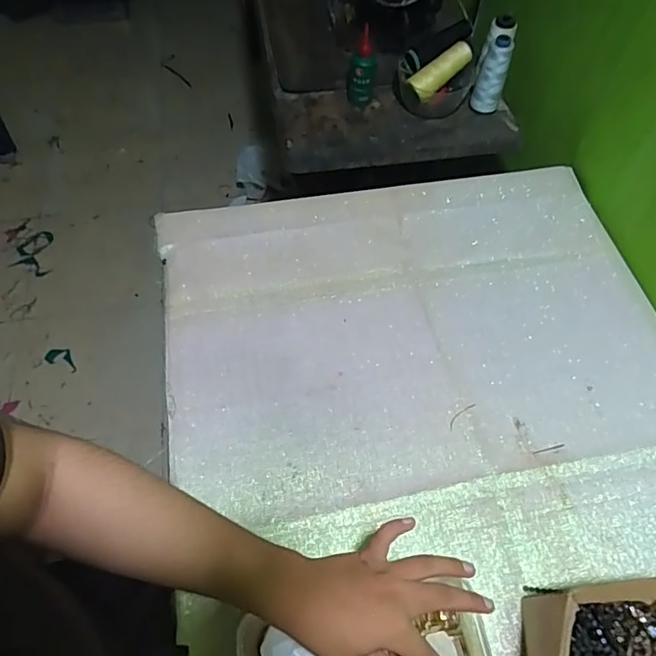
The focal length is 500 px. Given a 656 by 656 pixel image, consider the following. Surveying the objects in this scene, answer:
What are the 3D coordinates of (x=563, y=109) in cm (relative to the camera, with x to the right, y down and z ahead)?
(33.9, -31.4, 71.9)

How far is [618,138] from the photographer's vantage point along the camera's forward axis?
0.634m

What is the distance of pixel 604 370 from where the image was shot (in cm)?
57.5

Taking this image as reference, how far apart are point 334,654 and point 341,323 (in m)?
0.355

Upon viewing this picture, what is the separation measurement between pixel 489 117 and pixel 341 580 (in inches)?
28.83

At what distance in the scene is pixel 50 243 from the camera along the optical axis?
5.213 ft

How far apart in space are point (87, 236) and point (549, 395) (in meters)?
1.508

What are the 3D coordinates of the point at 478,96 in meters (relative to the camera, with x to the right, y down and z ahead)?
(0.235, -0.363, 0.784)

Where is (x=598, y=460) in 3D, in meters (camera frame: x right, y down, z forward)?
(0.285, 0.140, 0.527)

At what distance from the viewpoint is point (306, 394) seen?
57.1 cm

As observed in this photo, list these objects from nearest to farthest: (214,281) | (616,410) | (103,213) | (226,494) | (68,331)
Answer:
1. (226,494)
2. (616,410)
3. (214,281)
4. (68,331)
5. (103,213)

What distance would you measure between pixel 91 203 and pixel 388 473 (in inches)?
60.08

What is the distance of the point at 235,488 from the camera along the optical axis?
1.662ft

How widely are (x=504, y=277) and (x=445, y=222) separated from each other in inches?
4.31

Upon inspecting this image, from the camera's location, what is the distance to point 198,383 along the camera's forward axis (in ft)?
1.880

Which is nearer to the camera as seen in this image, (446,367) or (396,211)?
(446,367)

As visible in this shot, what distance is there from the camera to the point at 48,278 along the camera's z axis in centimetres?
153.7

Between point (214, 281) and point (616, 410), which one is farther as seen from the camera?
point (214, 281)

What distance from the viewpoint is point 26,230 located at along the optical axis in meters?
1.592

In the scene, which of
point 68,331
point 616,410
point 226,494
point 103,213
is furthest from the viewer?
point 103,213

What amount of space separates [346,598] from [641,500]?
33.9cm

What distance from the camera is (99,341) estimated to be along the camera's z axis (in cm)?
143.5

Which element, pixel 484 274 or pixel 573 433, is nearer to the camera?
pixel 573 433
